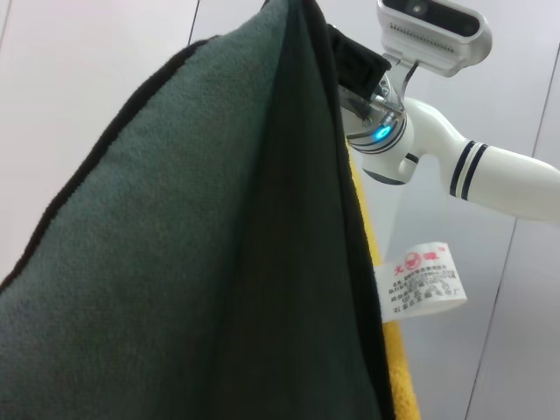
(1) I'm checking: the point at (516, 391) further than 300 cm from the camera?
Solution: no
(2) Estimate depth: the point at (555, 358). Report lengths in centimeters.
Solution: 115.0 cm
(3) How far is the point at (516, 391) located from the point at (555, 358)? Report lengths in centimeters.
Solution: 10.8 cm
